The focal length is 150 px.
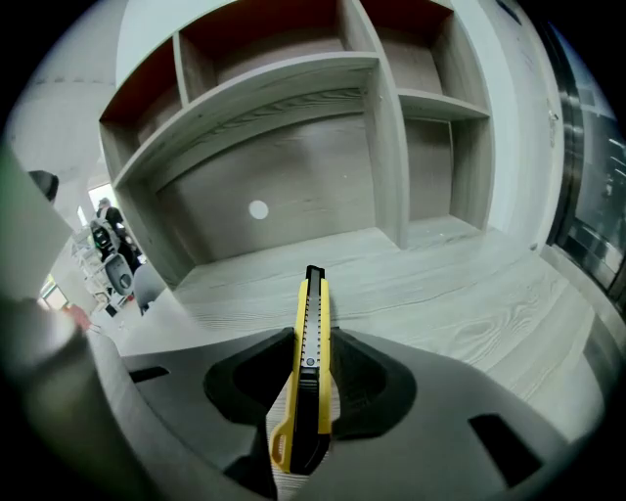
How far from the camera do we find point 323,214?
1.218ft

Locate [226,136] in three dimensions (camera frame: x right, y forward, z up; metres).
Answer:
(-0.192, 0.247, 0.262)

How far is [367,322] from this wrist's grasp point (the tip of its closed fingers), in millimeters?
101

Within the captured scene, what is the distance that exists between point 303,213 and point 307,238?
70mm

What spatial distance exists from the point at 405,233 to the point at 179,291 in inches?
23.12

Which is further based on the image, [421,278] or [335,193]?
[335,193]

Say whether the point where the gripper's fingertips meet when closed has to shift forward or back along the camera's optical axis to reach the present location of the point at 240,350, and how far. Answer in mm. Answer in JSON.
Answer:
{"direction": "back", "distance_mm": 43}

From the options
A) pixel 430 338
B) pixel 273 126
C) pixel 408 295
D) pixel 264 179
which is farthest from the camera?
pixel 264 179

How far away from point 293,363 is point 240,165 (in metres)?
0.392

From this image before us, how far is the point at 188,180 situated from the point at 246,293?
1.141ft

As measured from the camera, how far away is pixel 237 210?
36.3 centimetres

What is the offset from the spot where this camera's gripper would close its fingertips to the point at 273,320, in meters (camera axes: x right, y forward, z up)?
(-0.051, 0.096, -0.044)

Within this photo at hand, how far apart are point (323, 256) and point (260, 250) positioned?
0.210 metres

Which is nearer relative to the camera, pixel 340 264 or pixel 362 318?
pixel 362 318

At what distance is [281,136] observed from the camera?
0.270 meters

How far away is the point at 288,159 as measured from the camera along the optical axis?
0.300 m

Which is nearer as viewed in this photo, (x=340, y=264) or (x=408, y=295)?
(x=408, y=295)

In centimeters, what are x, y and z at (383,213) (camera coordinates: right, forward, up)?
(16.2, 31.1, 9.3)

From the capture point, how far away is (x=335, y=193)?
0.342 meters

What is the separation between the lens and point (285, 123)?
0.246m

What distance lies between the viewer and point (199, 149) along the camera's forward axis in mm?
253

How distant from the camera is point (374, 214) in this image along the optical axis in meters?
0.366

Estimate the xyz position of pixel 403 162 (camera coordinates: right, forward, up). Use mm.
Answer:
(141, 187, 143)

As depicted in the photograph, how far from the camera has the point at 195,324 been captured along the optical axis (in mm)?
220

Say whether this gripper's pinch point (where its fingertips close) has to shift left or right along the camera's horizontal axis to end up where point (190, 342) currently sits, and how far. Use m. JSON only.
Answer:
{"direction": "left", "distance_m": 0.201}

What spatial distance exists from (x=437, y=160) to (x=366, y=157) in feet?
0.688

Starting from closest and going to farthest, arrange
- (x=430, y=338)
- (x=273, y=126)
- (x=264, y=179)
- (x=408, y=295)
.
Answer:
(x=430, y=338) → (x=408, y=295) → (x=273, y=126) → (x=264, y=179)
